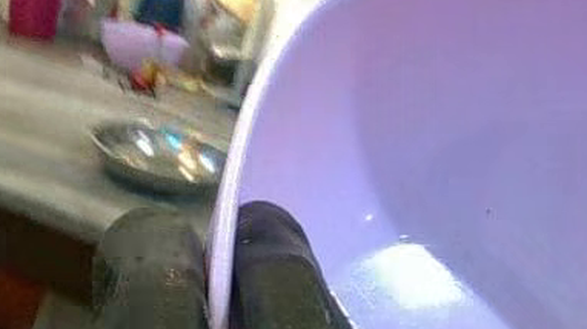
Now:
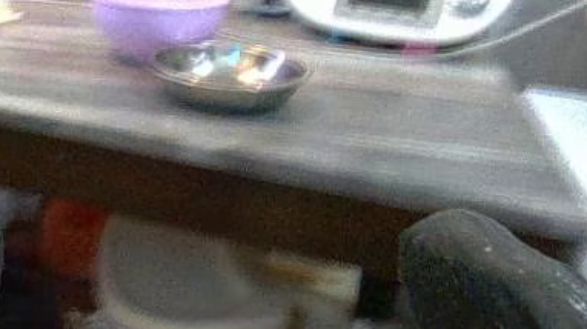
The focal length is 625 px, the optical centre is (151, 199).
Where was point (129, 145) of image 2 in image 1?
[56, 221]
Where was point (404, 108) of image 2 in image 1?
hidden
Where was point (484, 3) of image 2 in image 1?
hidden
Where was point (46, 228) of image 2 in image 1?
out of view
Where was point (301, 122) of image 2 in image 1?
hidden
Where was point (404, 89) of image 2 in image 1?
hidden
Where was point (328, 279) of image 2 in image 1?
out of view
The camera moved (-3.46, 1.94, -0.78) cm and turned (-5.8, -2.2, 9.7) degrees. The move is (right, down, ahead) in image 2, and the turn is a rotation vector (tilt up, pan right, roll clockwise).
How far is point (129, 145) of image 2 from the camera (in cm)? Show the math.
Same point in image 1: (56, 221)
Lens distortion: small
With the camera's turn undone = (56, 221) rotated by (5.8, 2.2, -9.7) degrees = (80, 172)
Parallax in x = 80 − 129 = -49 px
Pixels from centre = 80 − 151 = -71 px
Depth = (focal length × move right − pixels from centre × move ahead) / parallax = (625 × (-3.46) − (-71) × (-0.78)) / (-49) = (-2162.5 − 55.38) / (-49) = -2217.88 / (-49) = 45.3 cm
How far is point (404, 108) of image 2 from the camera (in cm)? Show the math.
Same point in image 1: hidden, so can't triangulate
Depth by eye ≈ 53.7 cm
